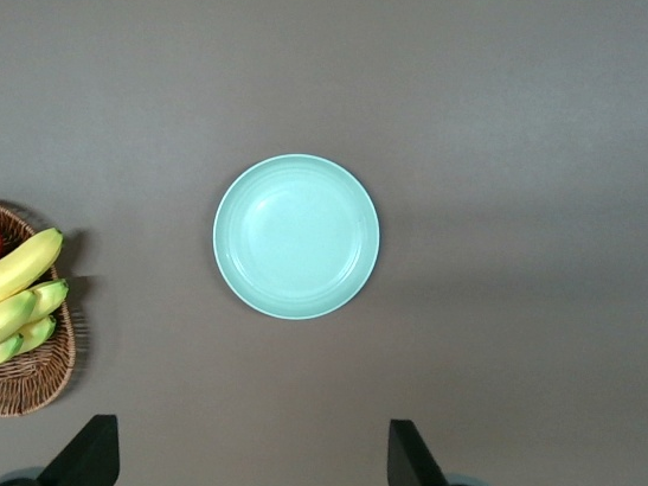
> The plate at x=296, y=225 sideways from the fingers: how far?
A) right by 2.6 centimeters B) left by 2.6 centimeters
A
> Question for the scene: gripper goes 18 centimeters ahead in its facing direction — is the plate at x=296, y=225 still beyond it?
A) No B) Yes
B
